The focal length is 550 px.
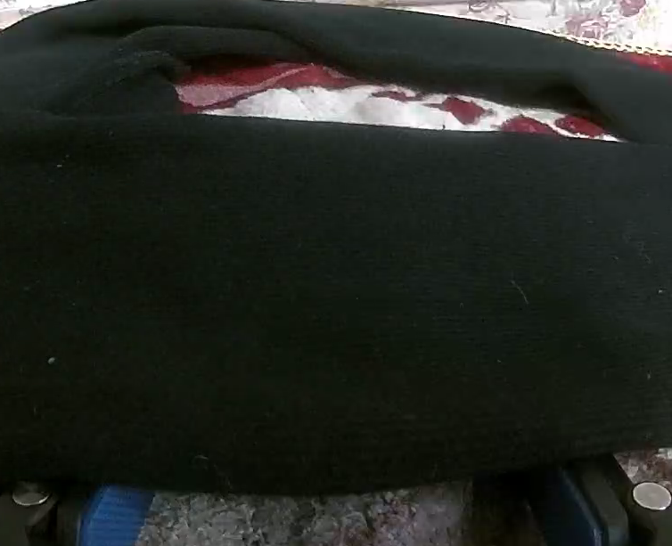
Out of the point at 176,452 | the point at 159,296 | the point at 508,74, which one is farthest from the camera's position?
the point at 508,74

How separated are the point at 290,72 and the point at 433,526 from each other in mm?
192

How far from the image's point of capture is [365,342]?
0.10 m

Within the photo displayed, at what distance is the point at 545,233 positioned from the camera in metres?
0.12

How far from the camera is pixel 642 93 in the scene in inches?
8.16

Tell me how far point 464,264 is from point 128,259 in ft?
0.23

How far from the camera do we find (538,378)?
0.10 m

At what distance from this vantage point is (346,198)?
0.13 metres

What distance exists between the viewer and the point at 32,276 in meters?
0.10

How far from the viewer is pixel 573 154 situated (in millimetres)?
154

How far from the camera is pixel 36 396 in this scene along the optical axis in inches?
3.36

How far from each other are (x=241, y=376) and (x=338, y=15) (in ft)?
0.66

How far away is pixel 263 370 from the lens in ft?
0.31

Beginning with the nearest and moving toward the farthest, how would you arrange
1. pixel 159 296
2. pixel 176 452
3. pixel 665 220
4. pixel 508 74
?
pixel 176 452 < pixel 159 296 < pixel 665 220 < pixel 508 74

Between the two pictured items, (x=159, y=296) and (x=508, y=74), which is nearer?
(x=159, y=296)

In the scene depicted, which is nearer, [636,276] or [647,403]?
[647,403]

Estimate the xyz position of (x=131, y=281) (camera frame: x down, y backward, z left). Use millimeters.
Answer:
(2, -106, 41)

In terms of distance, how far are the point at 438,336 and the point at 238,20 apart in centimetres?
19.1

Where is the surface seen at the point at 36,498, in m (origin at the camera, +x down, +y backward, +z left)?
(0.036, -0.073, 0.048)

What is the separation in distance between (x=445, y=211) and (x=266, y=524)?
79 millimetres

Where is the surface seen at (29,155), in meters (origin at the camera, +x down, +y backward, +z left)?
(-0.031, -0.128, 0.082)

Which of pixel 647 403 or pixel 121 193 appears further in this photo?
pixel 121 193

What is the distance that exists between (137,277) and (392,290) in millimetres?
52
